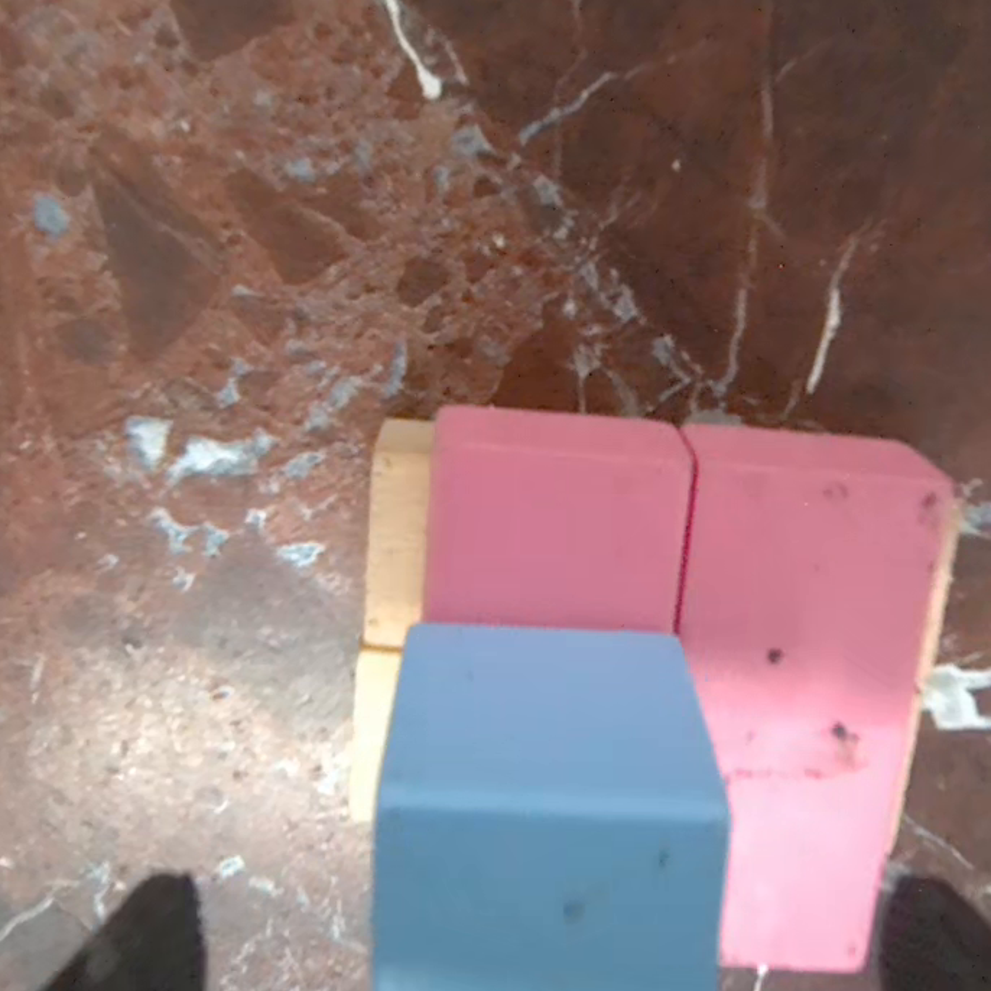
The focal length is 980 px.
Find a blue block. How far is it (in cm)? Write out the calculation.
Position in the image: (552, 806)
Edge pixels: (375, 861), (724, 877)
Apparent size = √((724 − 375)² + (877 − 861)²) = 349 px
True size ≈ 2.9 cm
Distance from the camera = focal length × true size ÷ apparent size = 980 × 2.9 ÷ 349 = 8.1 cm
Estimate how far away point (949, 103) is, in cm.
12.7
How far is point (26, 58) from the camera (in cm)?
12.3
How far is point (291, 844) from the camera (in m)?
0.149
